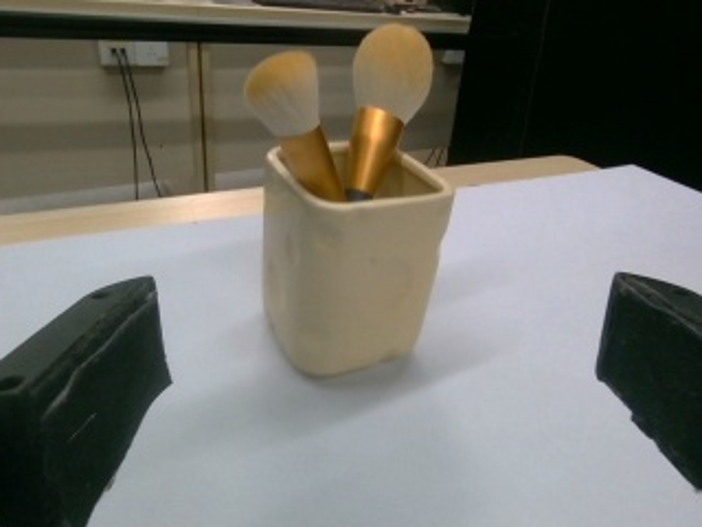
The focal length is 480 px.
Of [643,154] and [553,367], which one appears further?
[643,154]

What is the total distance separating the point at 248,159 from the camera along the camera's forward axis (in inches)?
62.92

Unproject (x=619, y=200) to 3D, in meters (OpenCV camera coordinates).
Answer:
(0.306, -0.071, 0.552)

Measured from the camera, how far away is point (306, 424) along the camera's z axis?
9.49 inches

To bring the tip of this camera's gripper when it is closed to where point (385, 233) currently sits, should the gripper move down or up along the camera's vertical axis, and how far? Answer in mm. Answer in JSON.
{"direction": "up", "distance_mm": 21}

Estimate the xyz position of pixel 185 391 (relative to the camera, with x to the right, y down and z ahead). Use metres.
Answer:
(-0.088, 0.068, 0.250)

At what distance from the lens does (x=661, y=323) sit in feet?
0.262

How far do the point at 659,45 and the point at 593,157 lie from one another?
0.299m

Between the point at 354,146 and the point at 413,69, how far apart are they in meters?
0.051

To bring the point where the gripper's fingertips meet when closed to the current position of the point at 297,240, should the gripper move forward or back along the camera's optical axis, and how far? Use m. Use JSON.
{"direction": "forward", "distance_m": 0.112}

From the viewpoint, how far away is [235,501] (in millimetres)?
202

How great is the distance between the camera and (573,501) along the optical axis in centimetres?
22.2

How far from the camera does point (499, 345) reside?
31.1cm

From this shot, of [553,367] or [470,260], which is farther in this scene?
[470,260]

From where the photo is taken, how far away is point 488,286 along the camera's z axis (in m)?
0.370

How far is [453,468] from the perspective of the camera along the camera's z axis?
0.752ft

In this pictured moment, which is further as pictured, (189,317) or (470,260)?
(470,260)

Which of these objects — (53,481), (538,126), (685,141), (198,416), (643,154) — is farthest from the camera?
(538,126)

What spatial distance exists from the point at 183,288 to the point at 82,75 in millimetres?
1159

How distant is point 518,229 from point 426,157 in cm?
158.2

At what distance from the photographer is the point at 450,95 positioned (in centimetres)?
187.9

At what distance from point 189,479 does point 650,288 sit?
0.198 metres

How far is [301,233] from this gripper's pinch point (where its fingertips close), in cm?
11.2

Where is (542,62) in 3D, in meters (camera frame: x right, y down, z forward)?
(0.563, -0.591, 1.416)

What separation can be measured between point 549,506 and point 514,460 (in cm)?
2.5

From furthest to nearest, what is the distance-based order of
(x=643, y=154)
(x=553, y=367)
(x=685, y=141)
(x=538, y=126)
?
(x=538, y=126), (x=643, y=154), (x=685, y=141), (x=553, y=367)

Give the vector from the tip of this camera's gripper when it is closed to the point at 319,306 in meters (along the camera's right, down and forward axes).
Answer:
(-0.022, 0.014, 0.124)
